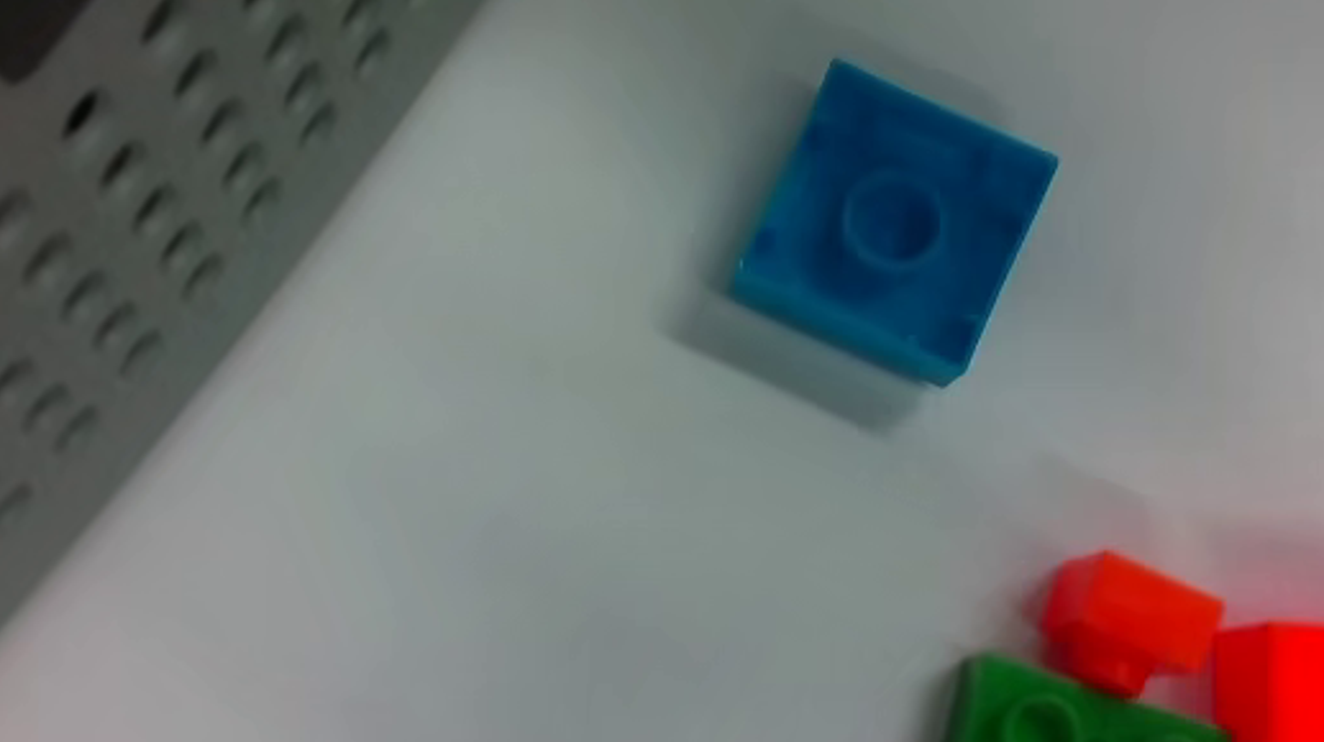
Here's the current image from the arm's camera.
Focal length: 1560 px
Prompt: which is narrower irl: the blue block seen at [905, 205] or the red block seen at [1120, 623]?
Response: red block

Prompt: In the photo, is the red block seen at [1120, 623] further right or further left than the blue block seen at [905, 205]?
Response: right

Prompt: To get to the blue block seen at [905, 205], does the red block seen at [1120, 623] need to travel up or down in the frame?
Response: up

